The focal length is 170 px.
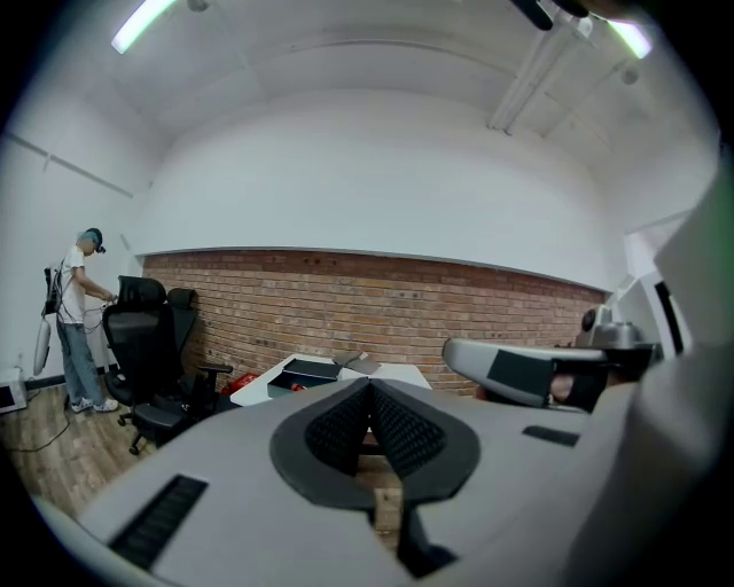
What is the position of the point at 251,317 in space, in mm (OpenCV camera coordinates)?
(-815, 165, 1090)

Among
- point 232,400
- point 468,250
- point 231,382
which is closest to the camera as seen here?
point 232,400

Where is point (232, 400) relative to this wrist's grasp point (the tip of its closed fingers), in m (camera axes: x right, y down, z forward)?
(-0.476, 0.320, 0.345)

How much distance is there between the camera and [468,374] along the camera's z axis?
9.5 cm

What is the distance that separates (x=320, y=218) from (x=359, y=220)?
23.6cm

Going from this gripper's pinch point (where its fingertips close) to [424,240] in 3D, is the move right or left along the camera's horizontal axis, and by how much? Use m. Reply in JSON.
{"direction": "right", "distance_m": 0.328}

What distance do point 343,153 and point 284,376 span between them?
4.515 feet

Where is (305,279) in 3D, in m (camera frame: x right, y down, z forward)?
(-0.402, -0.096, 1.097)

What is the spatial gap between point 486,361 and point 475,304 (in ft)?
3.901

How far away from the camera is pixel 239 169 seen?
101.8 centimetres

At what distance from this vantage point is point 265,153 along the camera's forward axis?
1016mm

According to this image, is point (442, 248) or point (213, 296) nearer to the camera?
point (442, 248)

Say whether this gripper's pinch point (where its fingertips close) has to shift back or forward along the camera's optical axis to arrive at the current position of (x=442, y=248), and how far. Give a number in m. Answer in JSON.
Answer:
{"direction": "forward", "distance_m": 0.841}

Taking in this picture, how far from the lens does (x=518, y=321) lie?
105.7cm

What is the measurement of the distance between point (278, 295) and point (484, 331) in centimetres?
144.2

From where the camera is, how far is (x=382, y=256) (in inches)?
43.12

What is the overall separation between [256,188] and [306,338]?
1.120 m

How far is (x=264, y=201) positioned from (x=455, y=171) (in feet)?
4.332

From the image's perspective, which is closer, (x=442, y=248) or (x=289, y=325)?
(x=442, y=248)

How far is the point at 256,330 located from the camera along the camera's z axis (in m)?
1.083

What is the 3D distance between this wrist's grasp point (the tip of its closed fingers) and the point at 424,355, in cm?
107.3

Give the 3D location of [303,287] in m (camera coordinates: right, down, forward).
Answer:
(-0.416, -0.043, 1.094)

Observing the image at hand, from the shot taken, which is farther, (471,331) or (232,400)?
(471,331)

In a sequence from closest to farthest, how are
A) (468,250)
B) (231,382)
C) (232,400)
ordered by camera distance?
1. (232,400)
2. (468,250)
3. (231,382)

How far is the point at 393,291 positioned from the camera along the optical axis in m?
1.082

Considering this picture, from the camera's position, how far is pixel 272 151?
1.014 metres

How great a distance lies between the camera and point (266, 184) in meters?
0.999
